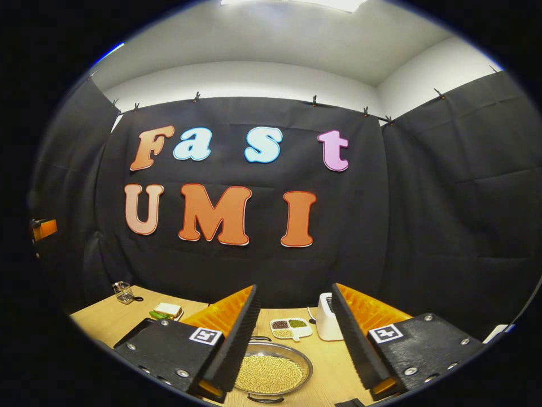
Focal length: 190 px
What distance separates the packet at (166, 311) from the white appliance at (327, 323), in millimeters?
591 mm
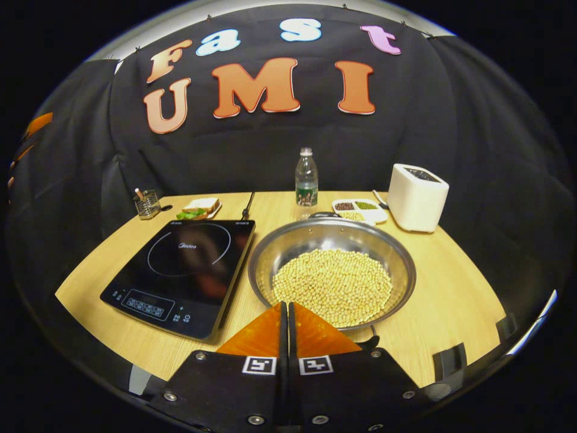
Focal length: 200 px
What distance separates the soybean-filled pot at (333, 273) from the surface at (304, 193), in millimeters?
238 mm
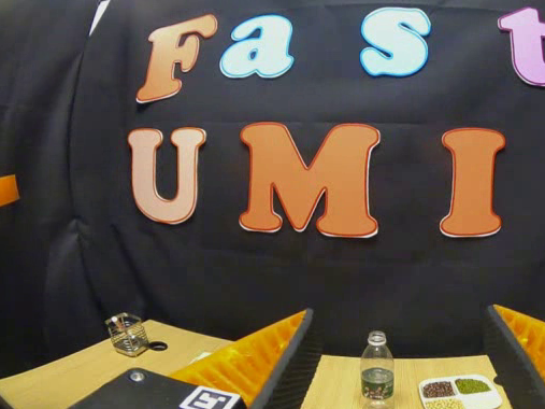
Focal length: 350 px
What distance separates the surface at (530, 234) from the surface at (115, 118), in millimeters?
1300 mm
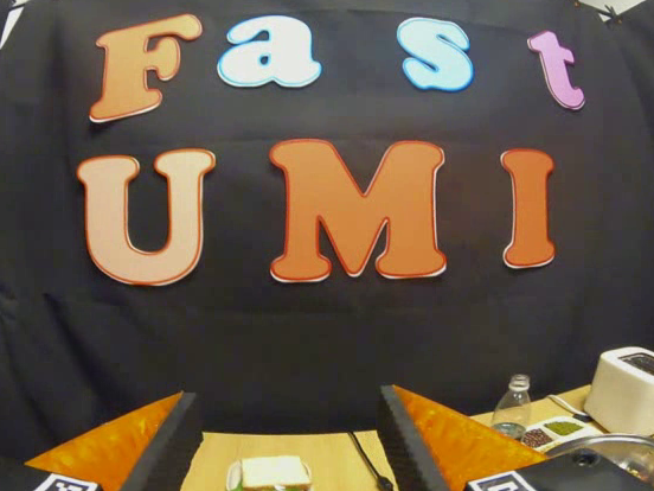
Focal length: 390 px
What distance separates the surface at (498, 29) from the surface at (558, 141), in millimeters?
388 mm
